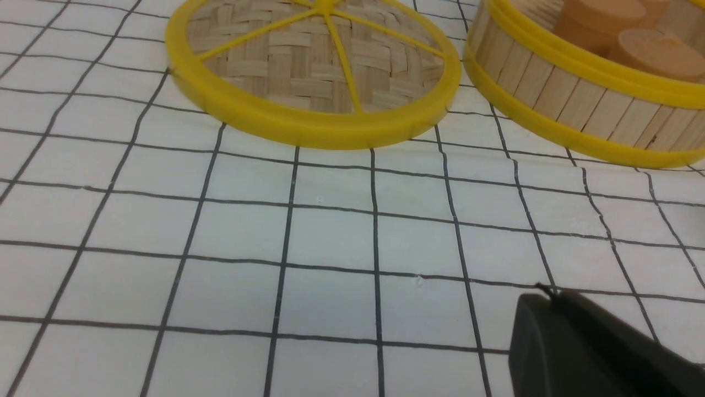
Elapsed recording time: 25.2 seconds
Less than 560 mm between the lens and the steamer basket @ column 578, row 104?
yes

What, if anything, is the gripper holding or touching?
Nothing visible.

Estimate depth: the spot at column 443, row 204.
Roughly 302 mm.

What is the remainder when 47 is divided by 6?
The remainder when 47 is divided by 6 is 5.

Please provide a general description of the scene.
A white surface marked with a grid of dark lines fills most of the view. Towards the top are a round woven item with a rim and spokes, and a round slatted container with brown cylindrical objects inside. A dark object, apparently part of the gripper, appears at the lower right.

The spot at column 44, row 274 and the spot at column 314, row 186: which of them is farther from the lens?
The more distant is the spot at column 314, row 186.

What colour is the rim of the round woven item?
The rim of the round woven item is yellow.

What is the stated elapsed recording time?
25.2 seconds

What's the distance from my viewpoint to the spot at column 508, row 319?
Looks like 251 mm.

